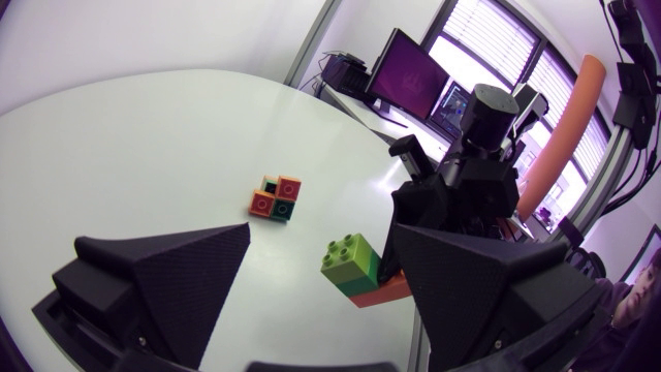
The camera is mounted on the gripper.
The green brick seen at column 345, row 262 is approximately 0.041 m in width.
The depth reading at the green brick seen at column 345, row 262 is 0.156 m.
